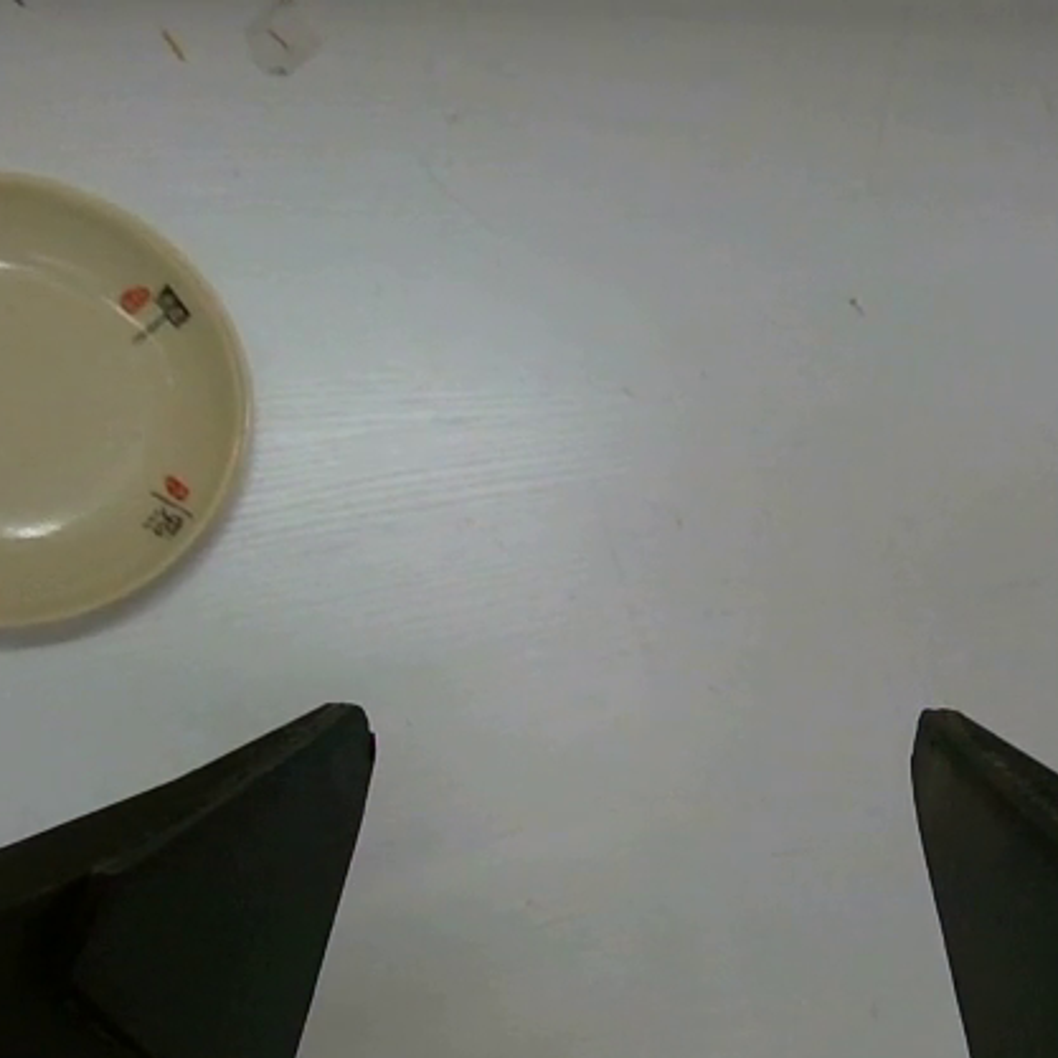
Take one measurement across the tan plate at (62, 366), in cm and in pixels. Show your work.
Actual size ≈ 14.8 cm
Edges: (64, 186), (64, 617)
Size in pixels = 617 − 186 = 431 px
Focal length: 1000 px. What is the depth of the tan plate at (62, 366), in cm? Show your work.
Distance = focal length × actual size ÷ size in pixels = 1000 × 14.8 ÷ 431 = 34.3 cm
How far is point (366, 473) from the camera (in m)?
0.385
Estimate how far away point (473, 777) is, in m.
0.394
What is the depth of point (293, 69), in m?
0.384
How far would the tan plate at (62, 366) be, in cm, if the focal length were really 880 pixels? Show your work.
Distance = focal length × actual size ÷ size in pixels = 880 × 14.8 ÷ 431 = 30.2 cm
